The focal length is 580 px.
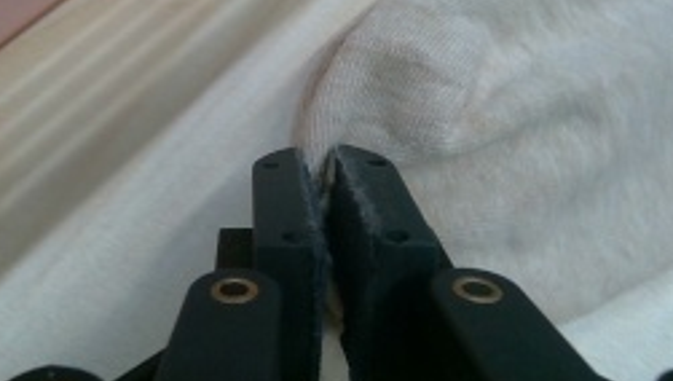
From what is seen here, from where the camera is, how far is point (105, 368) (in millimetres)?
104

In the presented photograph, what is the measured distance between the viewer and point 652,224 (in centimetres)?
10.7

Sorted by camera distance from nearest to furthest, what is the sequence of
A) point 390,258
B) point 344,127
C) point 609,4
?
point 390,258
point 344,127
point 609,4

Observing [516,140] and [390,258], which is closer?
[390,258]

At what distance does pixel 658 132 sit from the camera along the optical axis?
0.116 metres

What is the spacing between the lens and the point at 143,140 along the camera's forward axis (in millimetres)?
119

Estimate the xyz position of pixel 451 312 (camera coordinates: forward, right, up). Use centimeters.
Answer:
(6.9, 1.3, -1.4)

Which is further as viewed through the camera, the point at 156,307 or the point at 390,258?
the point at 156,307

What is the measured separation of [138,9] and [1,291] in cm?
6.9

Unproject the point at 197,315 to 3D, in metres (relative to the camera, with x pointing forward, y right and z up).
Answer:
(0.065, -0.016, -0.014)

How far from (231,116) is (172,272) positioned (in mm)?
36

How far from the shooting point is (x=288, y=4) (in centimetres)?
13.6

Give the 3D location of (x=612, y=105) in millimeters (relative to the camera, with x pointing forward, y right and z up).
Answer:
(115, 51, 16)

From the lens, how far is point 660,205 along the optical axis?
4.29 inches

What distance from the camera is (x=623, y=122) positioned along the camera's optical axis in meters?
0.115

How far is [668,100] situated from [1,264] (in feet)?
0.439

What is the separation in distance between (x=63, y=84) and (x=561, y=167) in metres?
0.102

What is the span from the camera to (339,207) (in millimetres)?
94

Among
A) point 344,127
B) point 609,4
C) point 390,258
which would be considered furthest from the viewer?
point 609,4

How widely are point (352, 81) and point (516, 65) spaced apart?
0.034 metres

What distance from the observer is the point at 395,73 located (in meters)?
0.108

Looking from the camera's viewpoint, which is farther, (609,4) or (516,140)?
(609,4)

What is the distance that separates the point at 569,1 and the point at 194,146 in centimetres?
8.6
